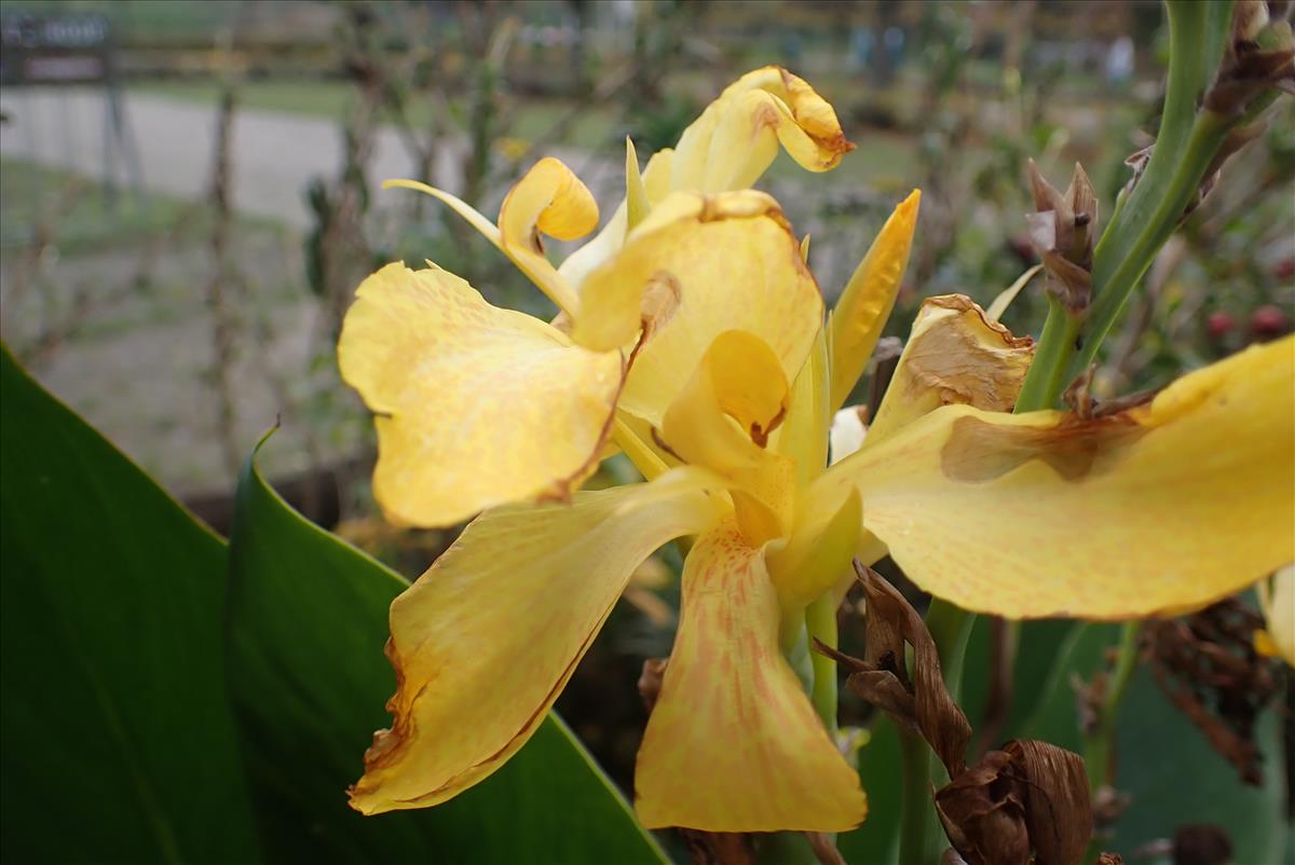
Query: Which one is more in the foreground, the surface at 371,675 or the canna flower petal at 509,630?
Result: That would be the canna flower petal at 509,630.
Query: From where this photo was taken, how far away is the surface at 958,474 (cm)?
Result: Its depth is about 27.1 cm.
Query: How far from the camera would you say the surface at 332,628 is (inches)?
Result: Estimated at 14.8 in.
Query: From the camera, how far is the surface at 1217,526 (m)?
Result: Roughly 0.246 m.
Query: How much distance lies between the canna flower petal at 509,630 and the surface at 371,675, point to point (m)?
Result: About 0.110 m apart.
